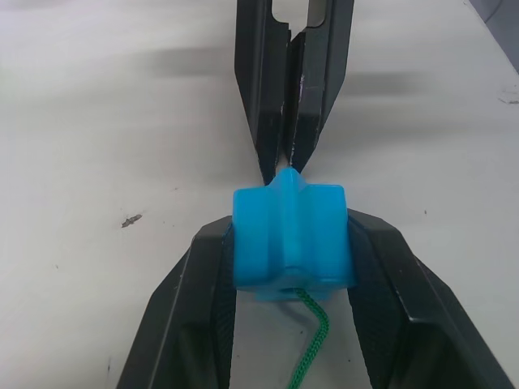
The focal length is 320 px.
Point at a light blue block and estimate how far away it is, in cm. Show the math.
Pixel: (289, 222)
Endpoints: (234, 235), (347, 231)
Span in the image = √((347 − 234)² + (235 − 231)²) = 113 px
True span ≈ 2.9 cm
Depth = focal length × true span / span in the image = 320 × 2.9 / 113 = 8.2 cm
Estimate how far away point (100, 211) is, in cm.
11.2
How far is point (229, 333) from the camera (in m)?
0.072
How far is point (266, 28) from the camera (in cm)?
9.0
